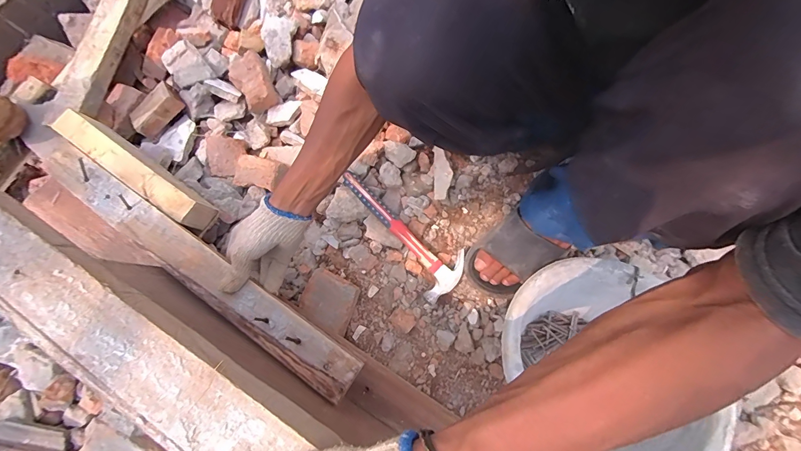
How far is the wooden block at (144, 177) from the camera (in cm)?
57.2
